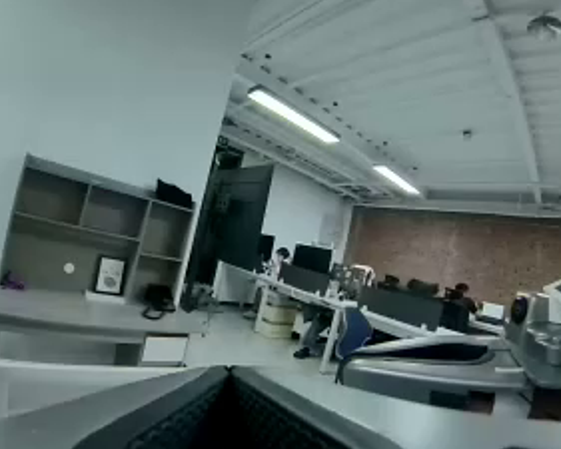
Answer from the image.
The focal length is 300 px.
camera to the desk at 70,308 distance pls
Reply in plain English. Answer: 41.5 inches, roughly.
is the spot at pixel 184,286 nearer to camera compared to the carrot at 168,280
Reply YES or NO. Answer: I can't see the carrot here.
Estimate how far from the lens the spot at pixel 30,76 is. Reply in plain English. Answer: Its depth is about 40.6 inches.
